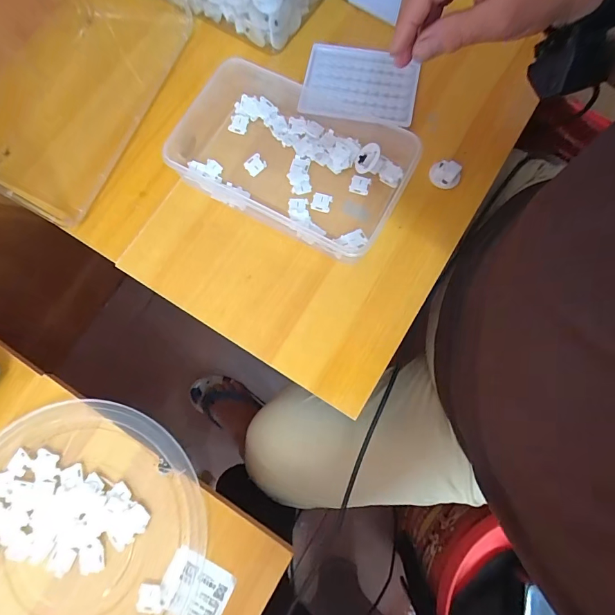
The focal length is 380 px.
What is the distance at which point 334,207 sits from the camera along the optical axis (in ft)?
1.351

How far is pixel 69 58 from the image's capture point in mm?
461

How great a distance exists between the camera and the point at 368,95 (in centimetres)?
44.2

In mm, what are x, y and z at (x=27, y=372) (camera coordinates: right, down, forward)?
(-285, 66, 392)

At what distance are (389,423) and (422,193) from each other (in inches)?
10.43

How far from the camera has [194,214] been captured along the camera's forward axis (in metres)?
0.423

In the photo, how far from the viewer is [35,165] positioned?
0.432 metres

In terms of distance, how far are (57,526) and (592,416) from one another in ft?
1.395

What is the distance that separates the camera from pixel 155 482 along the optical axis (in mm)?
358

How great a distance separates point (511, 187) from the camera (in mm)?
457

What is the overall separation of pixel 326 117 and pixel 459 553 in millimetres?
559

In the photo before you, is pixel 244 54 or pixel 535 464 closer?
pixel 535 464

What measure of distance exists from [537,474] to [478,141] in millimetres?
354

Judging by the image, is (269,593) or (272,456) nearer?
(269,593)

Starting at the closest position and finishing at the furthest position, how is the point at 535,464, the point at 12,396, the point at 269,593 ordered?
the point at 535,464 < the point at 269,593 < the point at 12,396

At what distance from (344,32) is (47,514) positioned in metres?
0.626

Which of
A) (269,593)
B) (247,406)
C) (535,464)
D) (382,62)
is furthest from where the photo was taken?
(247,406)

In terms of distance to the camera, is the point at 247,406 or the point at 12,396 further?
the point at 247,406

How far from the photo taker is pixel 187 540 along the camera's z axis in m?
0.350

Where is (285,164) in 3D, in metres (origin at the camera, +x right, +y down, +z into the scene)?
(-0.025, -0.159, 0.423)

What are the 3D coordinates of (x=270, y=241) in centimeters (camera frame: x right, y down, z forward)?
(-4.0, -7.1, 40.9)

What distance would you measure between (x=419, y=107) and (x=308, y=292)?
25.0 cm

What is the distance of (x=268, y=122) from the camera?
17.12 inches
